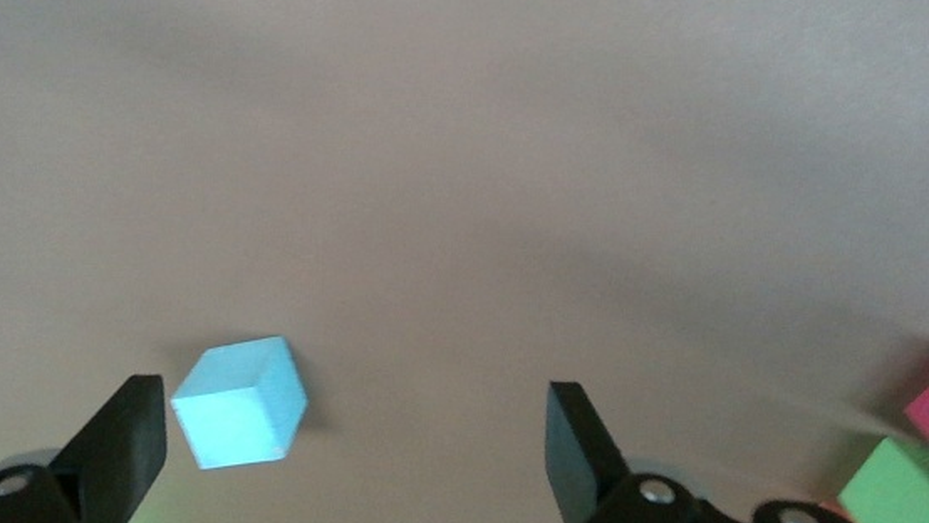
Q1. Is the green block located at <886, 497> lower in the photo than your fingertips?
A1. Yes.

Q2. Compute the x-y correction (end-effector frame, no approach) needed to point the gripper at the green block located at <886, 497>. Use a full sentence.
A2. For a straight-on approach to the green block located at <886, 497>, shift the end effector 32 cm right and 17 cm down.

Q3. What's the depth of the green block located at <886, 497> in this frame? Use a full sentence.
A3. Seen from the camera, the green block located at <886, 497> lies at a depth of 42 cm.

